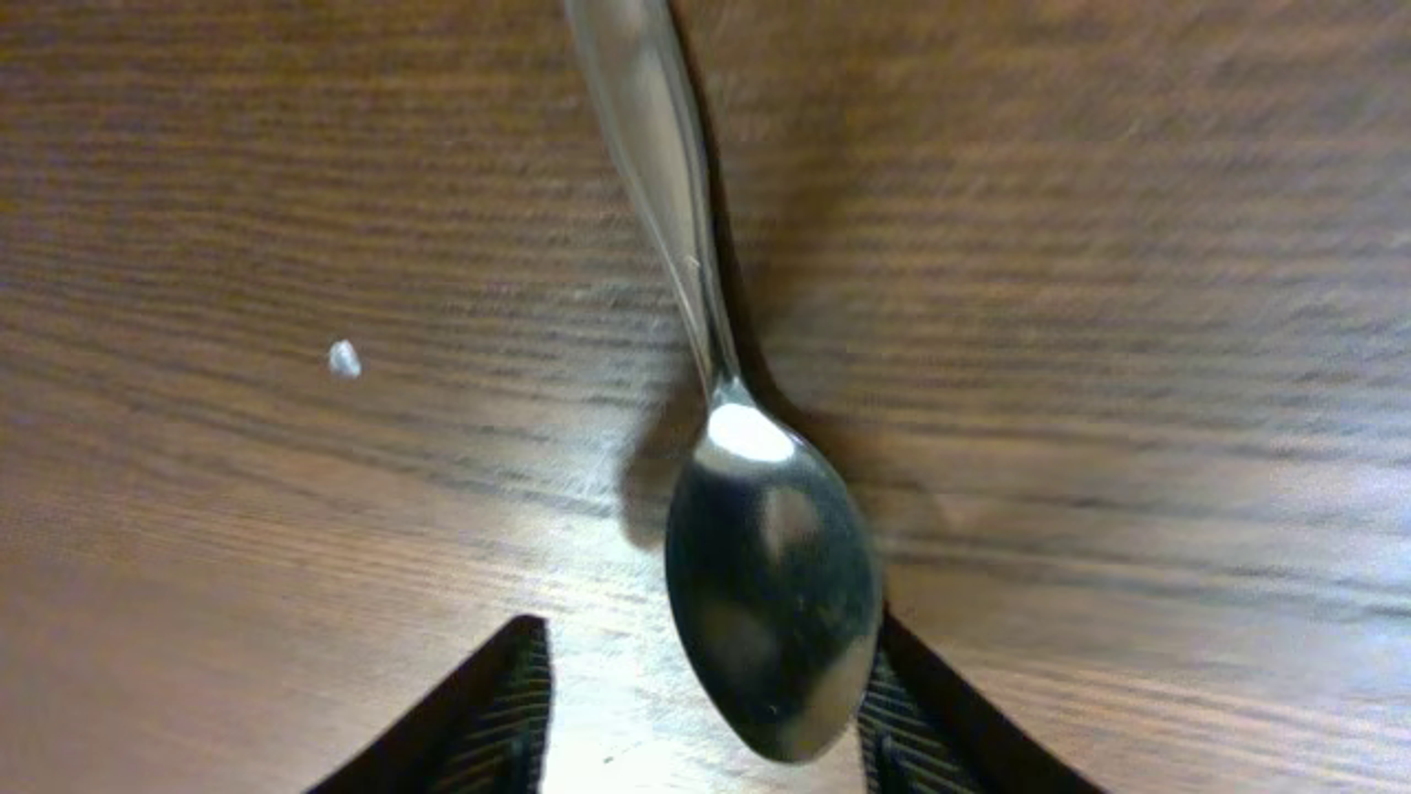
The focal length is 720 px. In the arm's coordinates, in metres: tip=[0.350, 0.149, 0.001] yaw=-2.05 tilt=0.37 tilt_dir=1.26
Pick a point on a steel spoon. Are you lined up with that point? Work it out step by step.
Steel spoon: at (772, 561)
Spot straight below the gripper: (700, 652)
Offset right in the picture ≈ 0.008 m
Offset up in the picture ≈ 0.018 m
Picture right, in the arm's axes = (cos(yaw), sin(yaw)) = (cos(-2.05), sin(-2.05)) = (-0.461, -0.887)
Picture up, in the arm's axes = (-sin(yaw), cos(yaw)) = (0.887, -0.461)
Move = offset right * picture right + offset up * picture up = 0.008 * (-0.461, -0.887) + 0.018 * (0.887, -0.461) = (0.012, -0.015) m
New position = tip + move = (0.350, 0.149) + (0.012, -0.015) = (0.362, 0.134) m
Length of the move = sqrt(0.012^2 + (-0.015)^2) = 0.019 m
Lined up (within 0.02 m)? 0.019 < 0.02, so yes
